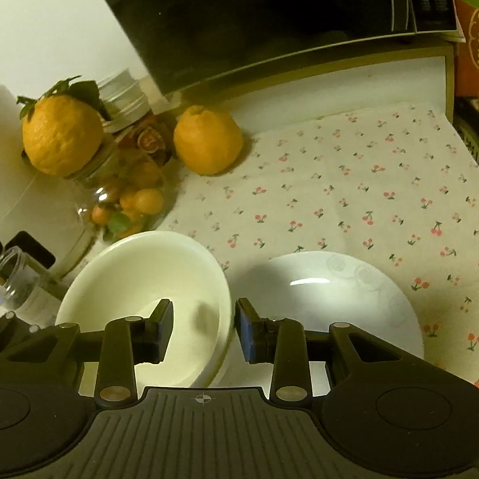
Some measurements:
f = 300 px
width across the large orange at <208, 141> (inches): 3.6
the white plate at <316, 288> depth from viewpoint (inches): 8.9
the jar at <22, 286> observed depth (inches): 11.1
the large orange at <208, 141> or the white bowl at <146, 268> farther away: large orange
